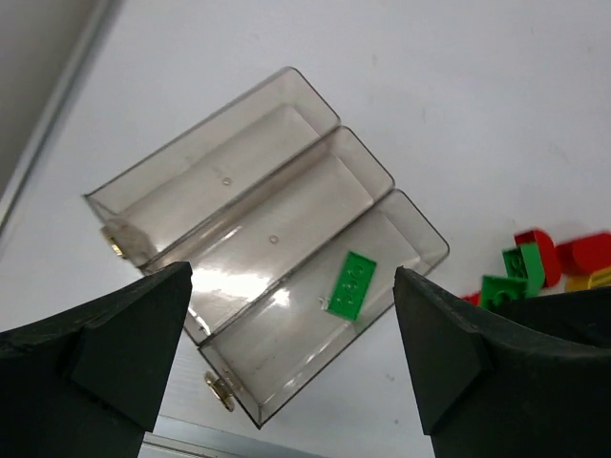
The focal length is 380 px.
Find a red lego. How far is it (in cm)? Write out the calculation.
Pixel: (537, 236)
Edges: (527, 231), (559, 280)
Apparent span = √((559 - 527)² + (280 - 231)²) = 59 px
Physical span ≈ 5.7 cm
Distance from the camera = focal length · physical span / apparent span = 380 · 5.7 / 59 = 36.7 cm
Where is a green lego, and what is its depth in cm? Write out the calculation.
Pixel: (355, 277)
Edges: (340, 316), (363, 256)
Apparent span = √((363 - 340)² + (316 - 256)²) = 64 px
Physical span ≈ 6.4 cm
Distance from the camera = focal length · physical span / apparent span = 380 · 6.4 / 64 = 38.0 cm
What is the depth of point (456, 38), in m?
0.47
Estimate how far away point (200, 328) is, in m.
0.35
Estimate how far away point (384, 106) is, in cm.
43.4
